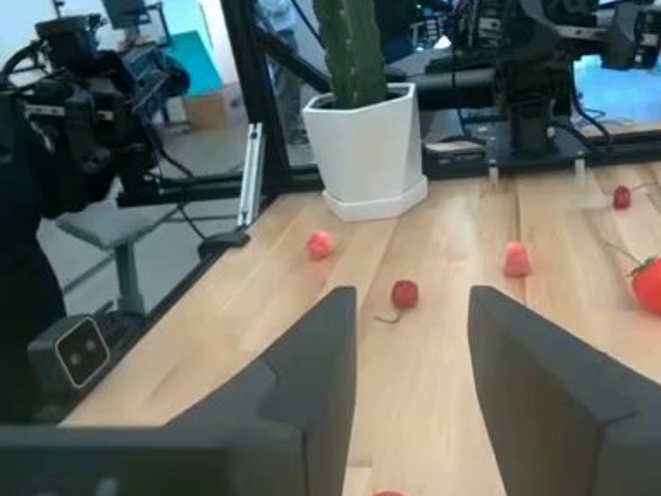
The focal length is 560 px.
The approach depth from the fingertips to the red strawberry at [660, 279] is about 26.0 centimetres.
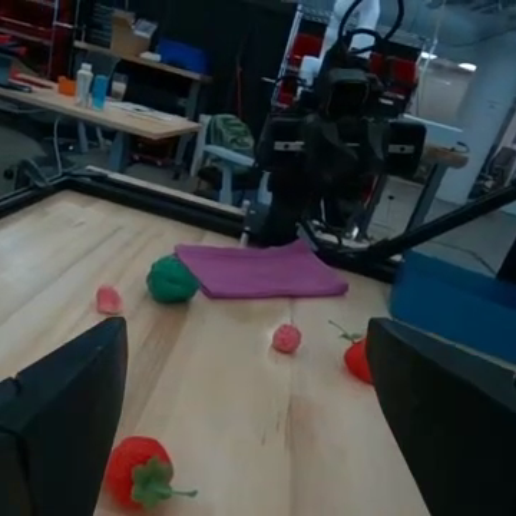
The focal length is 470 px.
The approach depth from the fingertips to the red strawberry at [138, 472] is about 10.5 centimetres.
